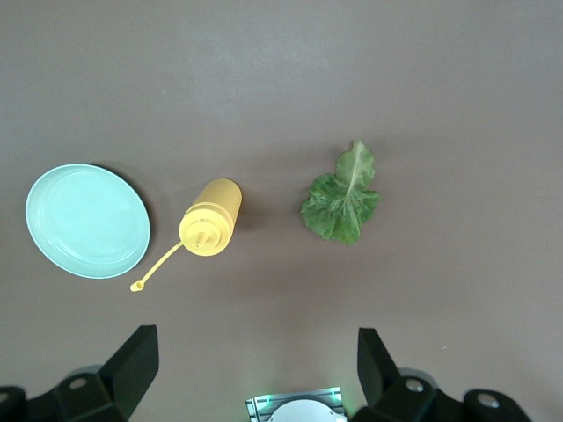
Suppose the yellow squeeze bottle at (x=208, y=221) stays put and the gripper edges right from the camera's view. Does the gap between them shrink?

No

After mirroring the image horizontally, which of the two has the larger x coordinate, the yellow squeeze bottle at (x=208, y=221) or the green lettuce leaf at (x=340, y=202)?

The yellow squeeze bottle

